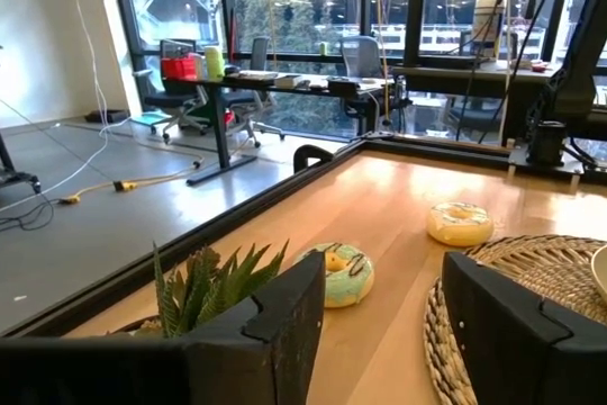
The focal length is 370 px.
- How far off are the gripper fingertips from the cream donut near (461, 221)?
- roughly 13.9 in
